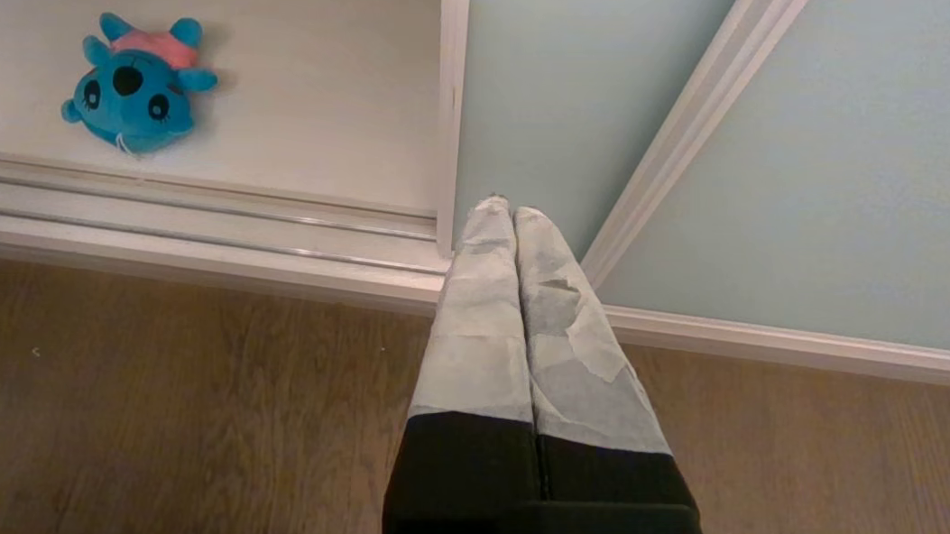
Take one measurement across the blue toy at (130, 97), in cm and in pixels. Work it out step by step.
Physical span: about 14.8 cm
Edges: (107, 142), (165, 32)
Span in pixels = sqrt((165 - 107)^2 + (142 - 32)^2) = 124 px
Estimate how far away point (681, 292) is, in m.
0.57
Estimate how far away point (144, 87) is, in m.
0.64
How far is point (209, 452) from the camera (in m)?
0.63
